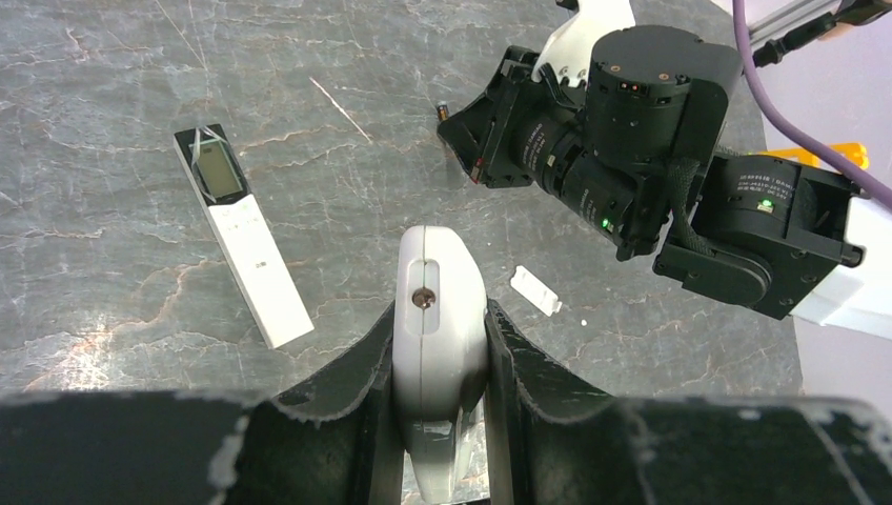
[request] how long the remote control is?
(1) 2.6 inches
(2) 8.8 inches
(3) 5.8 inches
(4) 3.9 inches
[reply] (3)
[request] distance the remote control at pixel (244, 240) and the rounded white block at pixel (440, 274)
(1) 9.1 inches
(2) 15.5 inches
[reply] (1)
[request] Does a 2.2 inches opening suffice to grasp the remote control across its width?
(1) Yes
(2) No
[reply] (1)
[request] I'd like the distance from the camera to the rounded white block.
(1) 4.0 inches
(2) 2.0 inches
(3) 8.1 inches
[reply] (1)
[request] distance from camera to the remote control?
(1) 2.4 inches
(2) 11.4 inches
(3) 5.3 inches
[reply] (2)
